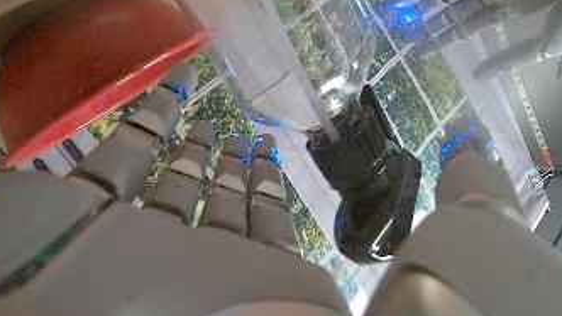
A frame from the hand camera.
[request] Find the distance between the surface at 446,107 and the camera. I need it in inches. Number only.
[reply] 37.1
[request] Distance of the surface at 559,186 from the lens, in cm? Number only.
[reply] 207.6
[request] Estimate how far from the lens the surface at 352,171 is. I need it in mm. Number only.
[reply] 151
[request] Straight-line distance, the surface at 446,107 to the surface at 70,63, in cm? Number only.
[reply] 91.4
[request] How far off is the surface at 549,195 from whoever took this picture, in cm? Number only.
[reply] 206.8
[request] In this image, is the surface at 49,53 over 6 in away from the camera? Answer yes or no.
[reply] Yes.
